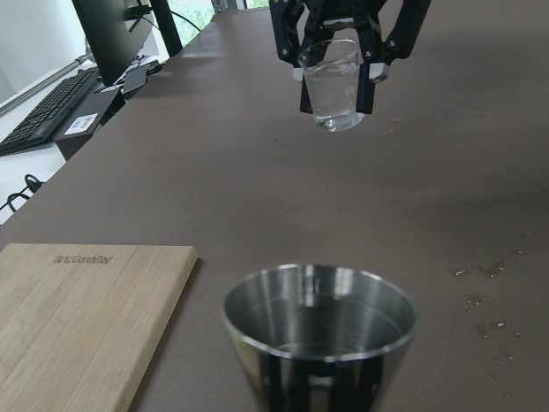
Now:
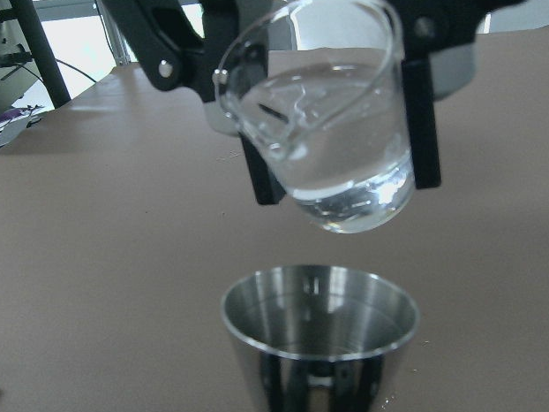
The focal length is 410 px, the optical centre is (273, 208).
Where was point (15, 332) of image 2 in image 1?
[198, 224]
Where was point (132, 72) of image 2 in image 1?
[230, 20]
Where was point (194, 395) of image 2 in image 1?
[343, 265]
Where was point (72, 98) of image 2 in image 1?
[184, 46]
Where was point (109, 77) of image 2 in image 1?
[212, 25]
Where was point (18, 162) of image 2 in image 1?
[155, 103]
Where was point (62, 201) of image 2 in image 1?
[203, 133]
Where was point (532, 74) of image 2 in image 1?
out of view
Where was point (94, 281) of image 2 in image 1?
[248, 191]
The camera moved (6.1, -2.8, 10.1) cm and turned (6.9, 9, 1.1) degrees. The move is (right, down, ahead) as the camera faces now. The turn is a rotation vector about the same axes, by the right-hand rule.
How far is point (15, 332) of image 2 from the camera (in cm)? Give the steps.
In image 1: (198, 224)
Lens distortion: small
Without the rotation = (198, 224) rotated by (-6.9, -9, -1.1) degrees = (128, 278)
Shift in x = 128 − 15 = 113 px
Pixels from centre = 128 − 273 = -145 px
Depth = (focal length × move right − pixels from centre × move ahead) ÷ shift = (410 × 6.1 − (-145) × 10.1) ÷ 113 = (2501 − (-1464.5)) ÷ 113 = 3965.5 ÷ 113 = 35.1 cm
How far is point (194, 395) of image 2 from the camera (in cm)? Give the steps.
In image 1: (343, 265)
Lens distortion: small
Without the rotation = (343, 265) rotated by (-6.9, -9, -1.1) degrees = (280, 315)
Shift in x = 280 − 194 = 86 px
Pixels from centre = 280 − 273 = 7 px
Depth = (focal length × move right − pixels from centre × move ahead) ÷ shift = (410 × 6.1 − 7 × 10.1) ÷ 86 = (2501 − 70.7) ÷ 86 = 2430.3 ÷ 86 = 28.3 cm
